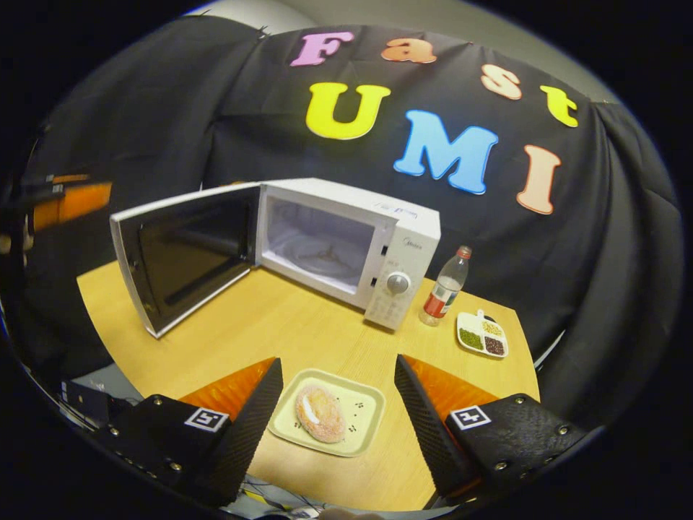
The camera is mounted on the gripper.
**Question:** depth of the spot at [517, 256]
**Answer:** around 71.4 cm

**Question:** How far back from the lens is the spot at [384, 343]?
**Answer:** around 43.5 cm

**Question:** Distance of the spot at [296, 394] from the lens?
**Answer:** around 28.4 cm

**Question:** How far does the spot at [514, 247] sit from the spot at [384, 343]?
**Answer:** around 67.2 cm

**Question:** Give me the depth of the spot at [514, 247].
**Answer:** around 71.2 cm

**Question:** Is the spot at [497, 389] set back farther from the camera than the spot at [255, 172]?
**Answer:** no

